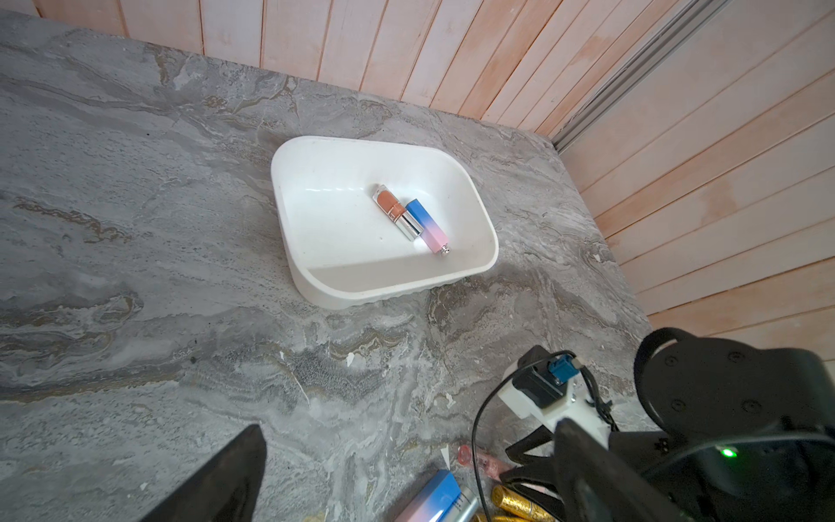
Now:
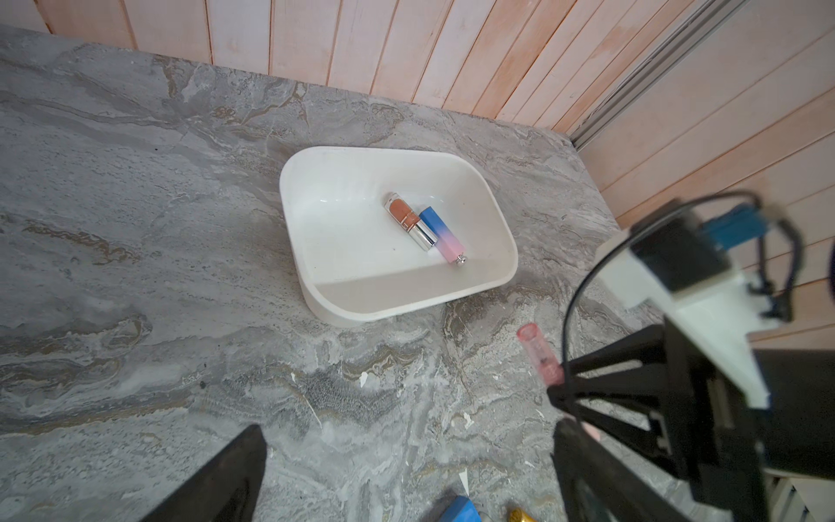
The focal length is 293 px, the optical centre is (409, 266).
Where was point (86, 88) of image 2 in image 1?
[77, 72]
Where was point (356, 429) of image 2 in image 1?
[342, 405]
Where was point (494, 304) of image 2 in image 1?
[477, 293]
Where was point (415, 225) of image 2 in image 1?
[401, 215]
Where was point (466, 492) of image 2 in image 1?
[447, 466]
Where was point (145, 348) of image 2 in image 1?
[136, 323]
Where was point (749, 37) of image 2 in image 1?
[712, 50]
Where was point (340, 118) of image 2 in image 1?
[330, 113]
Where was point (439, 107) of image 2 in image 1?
[426, 106]
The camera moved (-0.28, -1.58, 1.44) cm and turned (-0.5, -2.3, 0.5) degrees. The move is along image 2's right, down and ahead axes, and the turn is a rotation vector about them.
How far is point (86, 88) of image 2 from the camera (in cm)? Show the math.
Match in image 1: (77, 72)
Lens distortion: small, but non-square pixels can throw off triangulation
Depth: about 27.3 cm
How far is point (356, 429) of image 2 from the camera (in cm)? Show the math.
Match in image 1: (342, 405)
Lens distortion: small, but non-square pixels can throw off triangulation
Depth: about 25.2 cm
